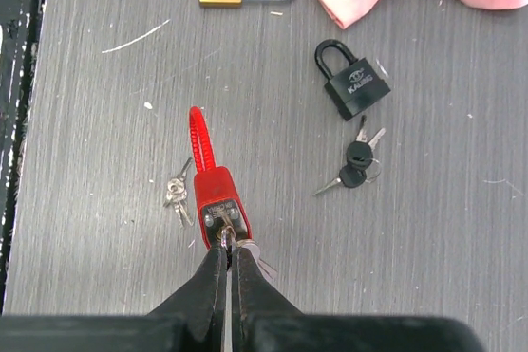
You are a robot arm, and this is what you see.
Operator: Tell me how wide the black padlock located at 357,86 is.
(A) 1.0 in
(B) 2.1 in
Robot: (B)
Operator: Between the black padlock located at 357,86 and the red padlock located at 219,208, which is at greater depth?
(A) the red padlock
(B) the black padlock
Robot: (B)
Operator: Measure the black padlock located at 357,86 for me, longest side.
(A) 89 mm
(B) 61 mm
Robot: (A)
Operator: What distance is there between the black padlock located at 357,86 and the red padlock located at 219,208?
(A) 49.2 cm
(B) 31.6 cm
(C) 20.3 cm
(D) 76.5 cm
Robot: (B)
